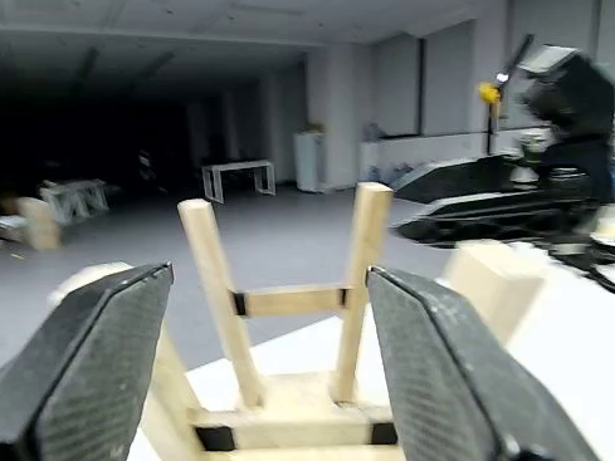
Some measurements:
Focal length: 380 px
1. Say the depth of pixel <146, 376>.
Looks like 8.2 centimeters.
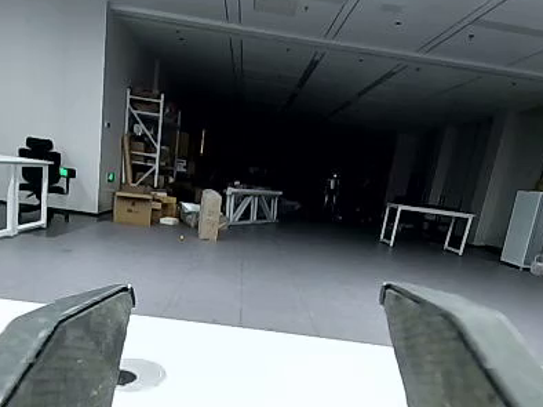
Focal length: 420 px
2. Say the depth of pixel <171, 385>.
Looks like 32.2 centimeters.
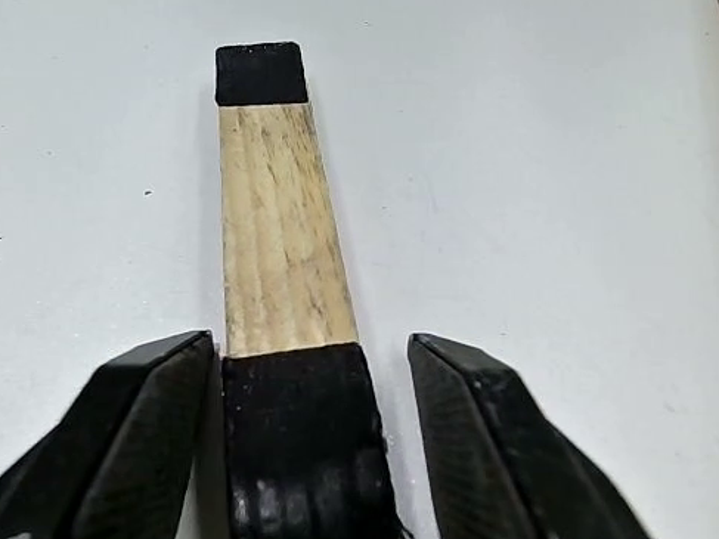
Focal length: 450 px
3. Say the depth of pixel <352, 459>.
Looks like 7.0 centimeters.
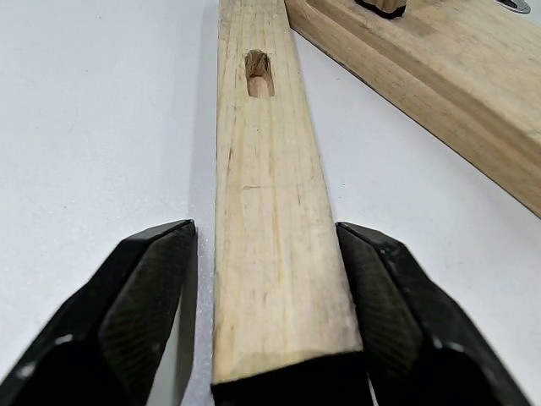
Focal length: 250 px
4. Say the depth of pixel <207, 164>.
Looks like 12.0 centimeters.
